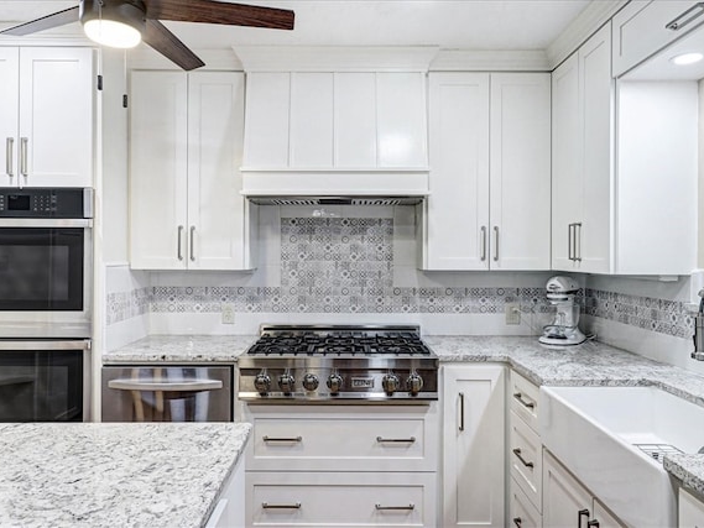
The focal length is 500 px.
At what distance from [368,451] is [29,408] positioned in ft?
5.23

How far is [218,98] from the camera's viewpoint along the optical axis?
2710 millimetres

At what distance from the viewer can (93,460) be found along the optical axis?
1056mm

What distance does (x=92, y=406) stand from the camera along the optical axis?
7.80 ft

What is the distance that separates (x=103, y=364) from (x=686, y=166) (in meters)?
2.72

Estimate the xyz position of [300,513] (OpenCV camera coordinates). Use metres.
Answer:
(-0.24, 1.17, 2.34)

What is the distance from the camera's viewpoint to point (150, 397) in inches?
92.9

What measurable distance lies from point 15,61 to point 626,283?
3.16 meters

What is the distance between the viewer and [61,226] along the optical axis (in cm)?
235

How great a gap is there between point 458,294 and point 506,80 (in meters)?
1.23

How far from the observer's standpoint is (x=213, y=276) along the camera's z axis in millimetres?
3009

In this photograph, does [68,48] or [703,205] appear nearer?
[703,205]

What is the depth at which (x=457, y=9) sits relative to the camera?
2.26 metres

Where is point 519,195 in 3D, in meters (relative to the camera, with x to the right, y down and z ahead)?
(0.91, -0.37, 2.72)

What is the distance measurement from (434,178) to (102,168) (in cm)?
168

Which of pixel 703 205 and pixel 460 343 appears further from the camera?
pixel 460 343

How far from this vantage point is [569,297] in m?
2.64

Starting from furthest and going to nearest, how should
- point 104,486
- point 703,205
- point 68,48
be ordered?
point 68,48 > point 703,205 > point 104,486

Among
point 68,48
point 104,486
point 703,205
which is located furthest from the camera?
point 68,48

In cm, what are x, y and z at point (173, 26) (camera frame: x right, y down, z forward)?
(-87, -117, 246)

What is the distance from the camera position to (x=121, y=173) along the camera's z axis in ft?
8.60

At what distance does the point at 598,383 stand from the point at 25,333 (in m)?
2.50

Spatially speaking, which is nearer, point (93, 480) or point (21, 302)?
point (93, 480)
